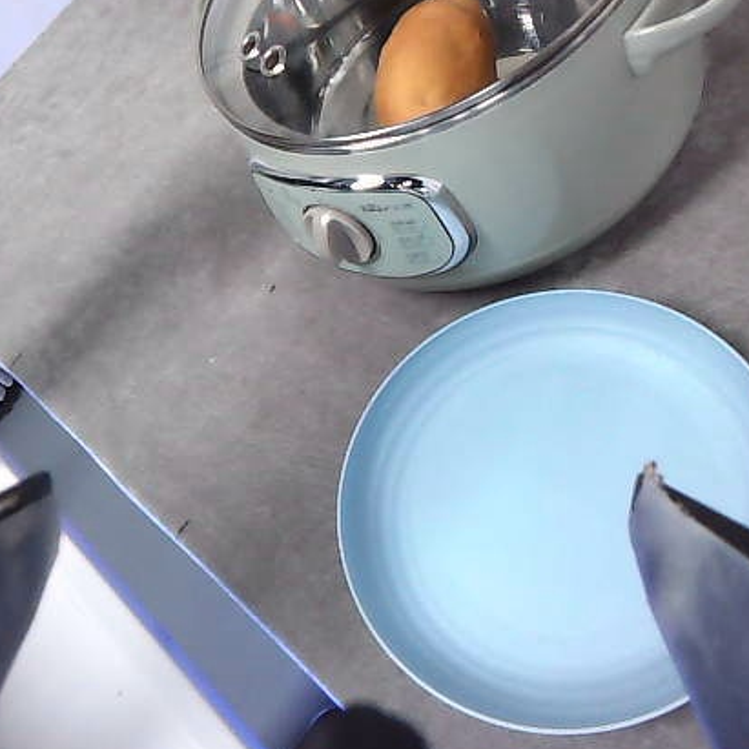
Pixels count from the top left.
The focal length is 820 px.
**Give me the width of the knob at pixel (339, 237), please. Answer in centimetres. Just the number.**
3.7

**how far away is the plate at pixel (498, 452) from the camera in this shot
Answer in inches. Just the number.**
15.8

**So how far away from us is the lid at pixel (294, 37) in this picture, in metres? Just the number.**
0.467

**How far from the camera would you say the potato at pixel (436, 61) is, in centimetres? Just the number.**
41.1

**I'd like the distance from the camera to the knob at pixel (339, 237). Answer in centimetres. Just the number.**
40.2

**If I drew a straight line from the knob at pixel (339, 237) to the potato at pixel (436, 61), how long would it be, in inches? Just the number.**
4.0

